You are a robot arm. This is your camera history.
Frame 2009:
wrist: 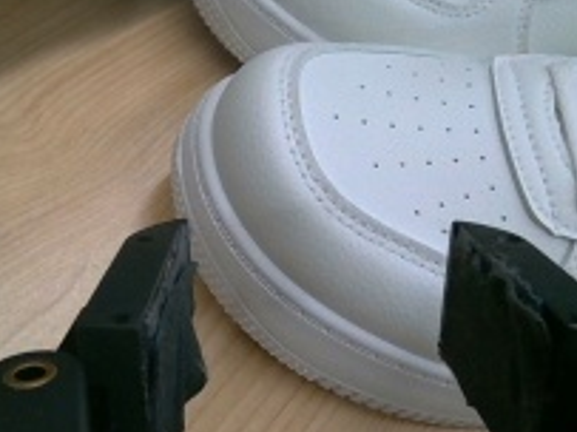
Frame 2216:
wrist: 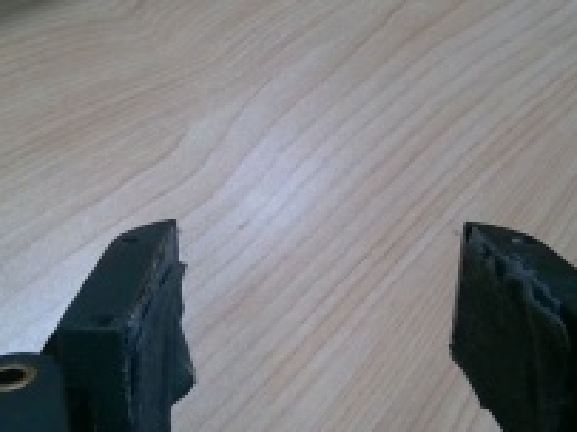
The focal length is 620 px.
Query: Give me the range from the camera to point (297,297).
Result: Roughly 17.8cm
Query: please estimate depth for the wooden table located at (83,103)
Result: Roughly 18.8cm
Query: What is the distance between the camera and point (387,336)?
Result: Roughly 18.1cm
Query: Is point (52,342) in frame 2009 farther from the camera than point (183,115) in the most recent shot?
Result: No
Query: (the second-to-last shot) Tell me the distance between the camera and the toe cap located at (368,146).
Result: Roughly 15.0cm
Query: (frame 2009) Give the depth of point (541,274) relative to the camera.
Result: Roughly 8.5cm
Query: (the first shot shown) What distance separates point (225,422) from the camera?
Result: Roughly 16.0cm
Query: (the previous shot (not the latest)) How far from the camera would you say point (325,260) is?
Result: Roughly 14.4cm
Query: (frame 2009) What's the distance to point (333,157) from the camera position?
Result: Roughly 14.6cm
